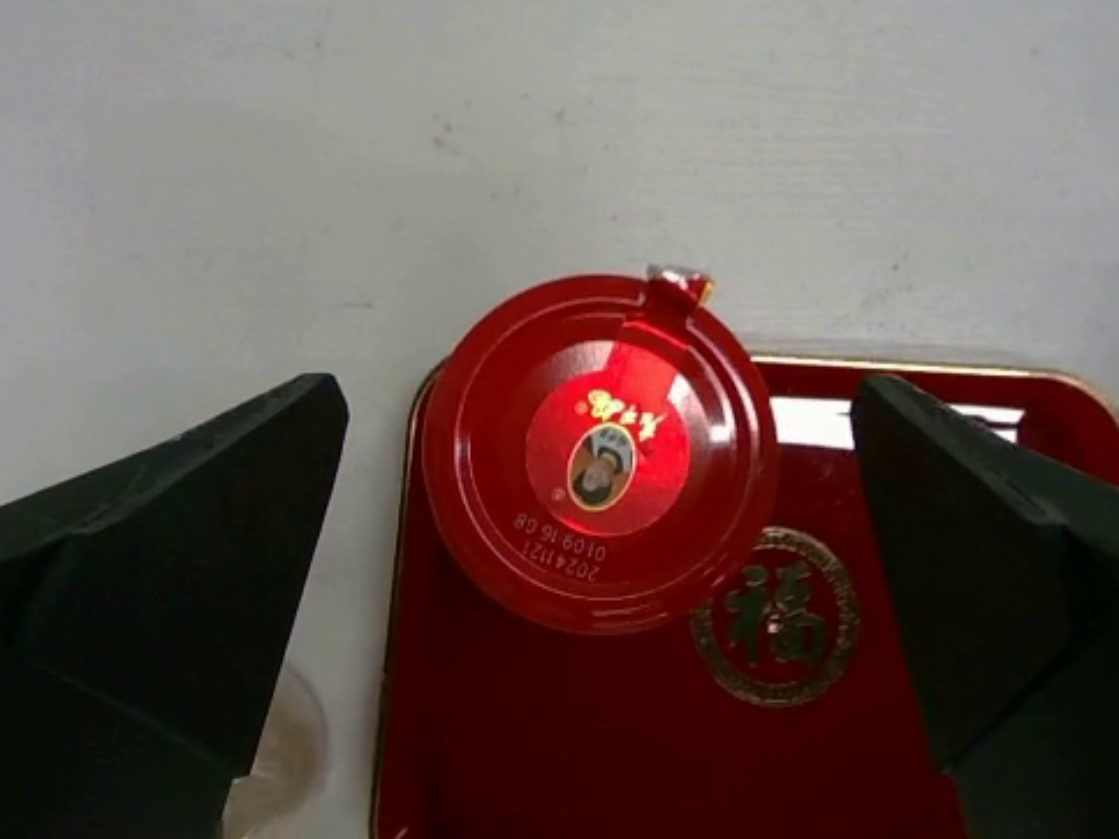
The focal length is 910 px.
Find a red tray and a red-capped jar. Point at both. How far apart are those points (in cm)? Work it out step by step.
Red tray: pixel (756, 717), depth ≈ 28.3 cm
Red-capped jar: pixel (601, 450), depth ≈ 16.4 cm
Offset across the image ≈ 11.4 cm
Depth offset = 28.3 − 16.4 = 11.9 cm
Straight-line distance = √(offset across the image² + depth offset²) = √(11.4² + 11.9²) = 16.5 cm
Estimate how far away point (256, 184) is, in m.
0.31
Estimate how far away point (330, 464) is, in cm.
14.6
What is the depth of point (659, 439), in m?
0.17
